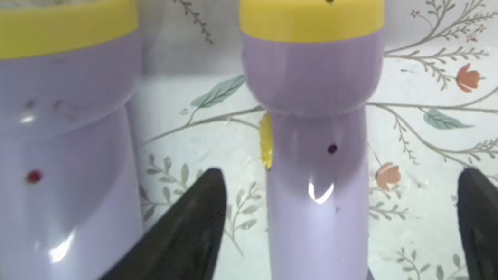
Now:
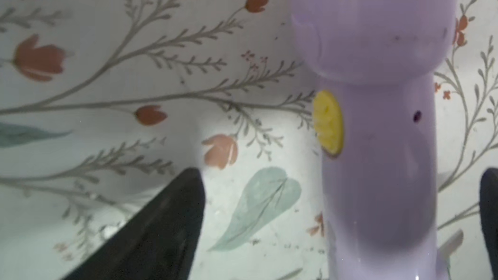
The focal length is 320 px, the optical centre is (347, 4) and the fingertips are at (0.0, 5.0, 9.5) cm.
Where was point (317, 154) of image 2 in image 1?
out of view
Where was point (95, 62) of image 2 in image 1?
[493, 83]
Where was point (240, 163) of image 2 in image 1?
out of view
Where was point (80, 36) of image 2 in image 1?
[489, 66]
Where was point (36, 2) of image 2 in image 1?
[473, 43]
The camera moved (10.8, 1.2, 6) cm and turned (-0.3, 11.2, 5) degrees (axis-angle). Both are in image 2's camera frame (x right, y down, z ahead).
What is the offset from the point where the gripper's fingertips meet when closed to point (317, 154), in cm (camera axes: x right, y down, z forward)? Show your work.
Same point in image 1: out of view, so can't triangulate
Depth by eye ≈ 11.3 cm
Right of the camera ≈ -1.0 cm
Down from the camera ≈ 5.0 cm
From the fingertips = (right, down, depth) - fingertips = (-1.0, 5.0, 11.3) - (0.0, 5.0, 9.5) = (-1.0, 0.0, 1.8) cm
Is that point where the fingertips would close? no
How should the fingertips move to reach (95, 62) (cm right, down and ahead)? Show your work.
Same point in image 1: (493, 83)
Lens distortion: small
Corrected for the turn = (493, 83) rotated by (0.3, -11.2, -5) degrees = (428, 66)
Shift in x = 428 - 95 = 333 px
Pixels from centre = 428 - 347 = 81 px
Depth = (focal length * move right - pixels from centre * move ahead) / shift = (320 * 10.8 - 81 * 6) / 333 = (3456 - 486) / 333 = 2970 / 333 = 8.9 cm
Right of the camera = (x - centre x) * depth / focal length = (95 - 347) * 8.9 / 320 = -7.0 cm
Down from the camera = (y - centre y) * depth / focal length = (62 - 4) * 8.9 / 320 = 1.6 cm
From the fingertips = (right, down, depth) - fingertips = (-7.0, 1.6, 8.9) - (0.0, 5.0, 9.5) = (-7.0, -3.4, -0.6) cm
Is that point where the fingertips would close? no
